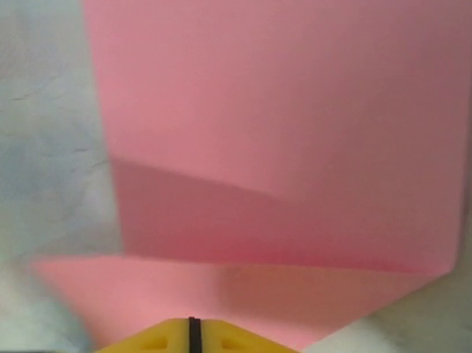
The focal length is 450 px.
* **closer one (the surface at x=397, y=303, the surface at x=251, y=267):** the surface at x=397, y=303
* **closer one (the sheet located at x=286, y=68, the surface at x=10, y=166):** the sheet located at x=286, y=68
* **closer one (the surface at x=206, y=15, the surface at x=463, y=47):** the surface at x=463, y=47
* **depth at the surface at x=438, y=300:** 86 millimetres
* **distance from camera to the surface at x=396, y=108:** 81 millimetres
